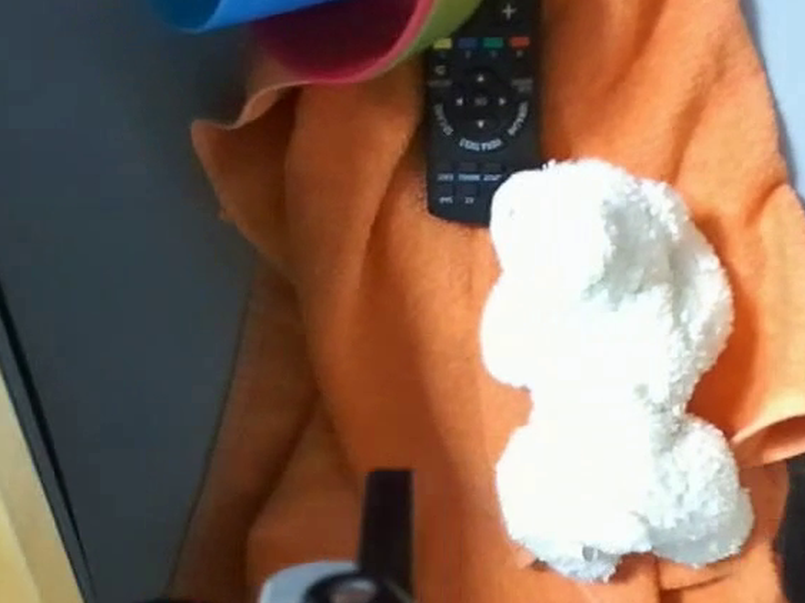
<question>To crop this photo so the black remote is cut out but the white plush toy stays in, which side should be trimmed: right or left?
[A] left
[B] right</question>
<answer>[A]</answer>
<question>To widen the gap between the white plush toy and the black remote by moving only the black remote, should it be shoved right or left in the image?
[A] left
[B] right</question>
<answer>[A]</answer>
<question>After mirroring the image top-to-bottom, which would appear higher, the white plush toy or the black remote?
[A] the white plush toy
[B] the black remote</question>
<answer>[A]</answer>
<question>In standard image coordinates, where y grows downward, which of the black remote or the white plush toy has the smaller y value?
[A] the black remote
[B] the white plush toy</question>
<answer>[A]</answer>
